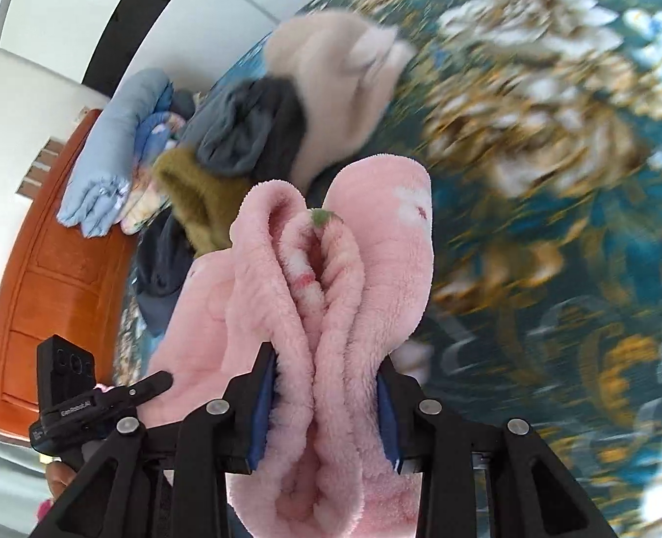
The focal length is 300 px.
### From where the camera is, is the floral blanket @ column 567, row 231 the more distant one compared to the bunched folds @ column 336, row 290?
Yes

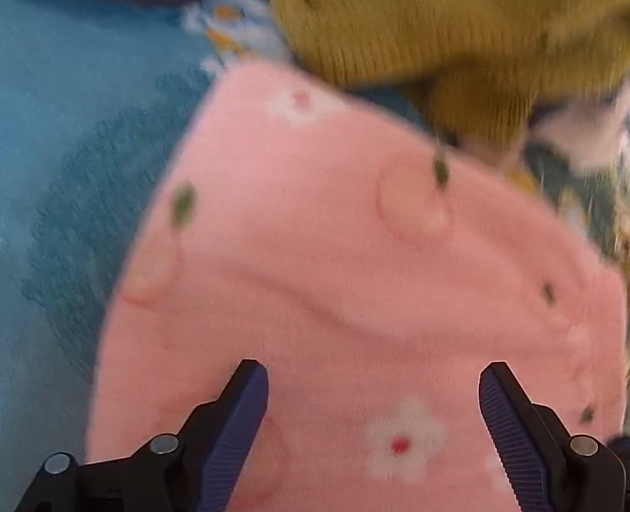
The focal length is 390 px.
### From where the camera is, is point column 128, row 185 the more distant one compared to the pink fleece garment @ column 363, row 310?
Yes

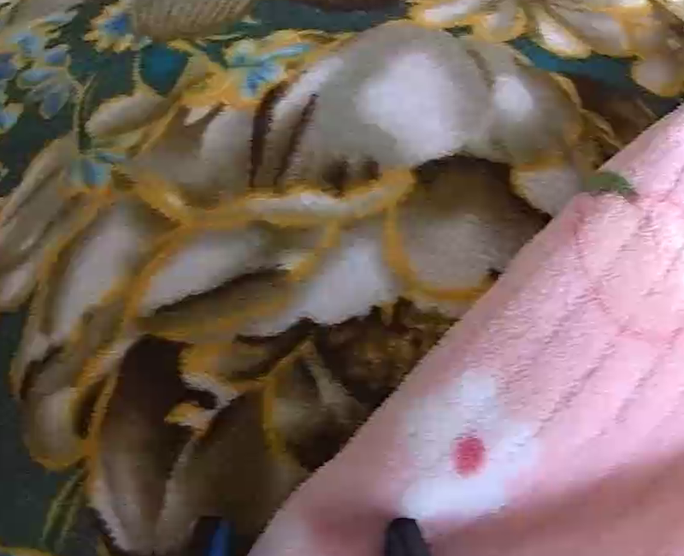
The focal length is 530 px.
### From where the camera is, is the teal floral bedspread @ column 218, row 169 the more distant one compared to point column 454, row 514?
Yes

